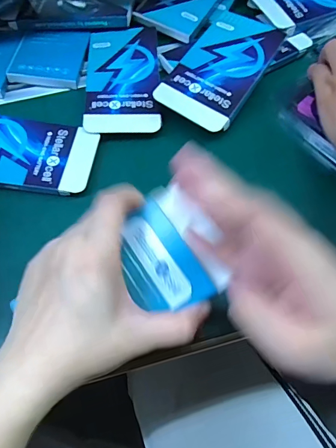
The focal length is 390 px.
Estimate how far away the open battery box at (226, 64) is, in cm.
40.3
